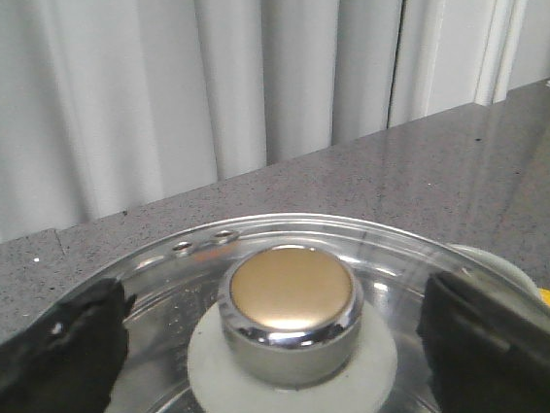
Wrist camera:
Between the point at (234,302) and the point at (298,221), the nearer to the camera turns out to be the point at (234,302).
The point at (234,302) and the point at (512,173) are 558 mm apart.
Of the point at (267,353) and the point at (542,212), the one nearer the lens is the point at (267,353).
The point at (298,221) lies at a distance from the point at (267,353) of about 142 mm.
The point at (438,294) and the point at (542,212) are 503 mm apart.
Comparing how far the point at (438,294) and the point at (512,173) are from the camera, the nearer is the point at (438,294).
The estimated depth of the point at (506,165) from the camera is 619 mm.
